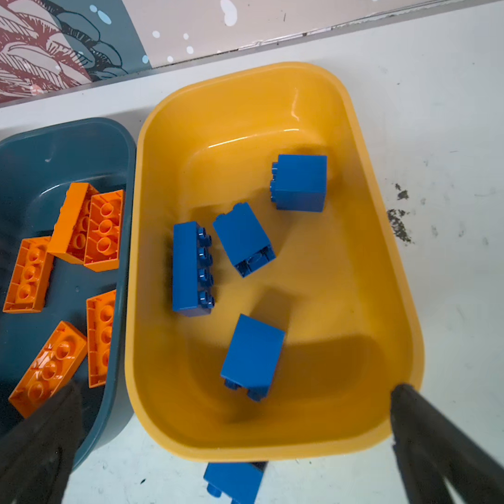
Suppose the camera faces due south. Is the blue lego @ column 245, row 240 on the east or west side of the orange lego @ column 59, row 358?
West
If a vertical line swept across the image from right to left, which would it hit last: the orange lego @ column 59, row 358 or the blue brick @ column 192, row 259?
The orange lego
Sliding a ruler held flat across the picture from its bottom edge upward, which of the orange lego @ column 59, row 358 or the blue lego @ column 245, row 240 does the ruler reach first?
The orange lego
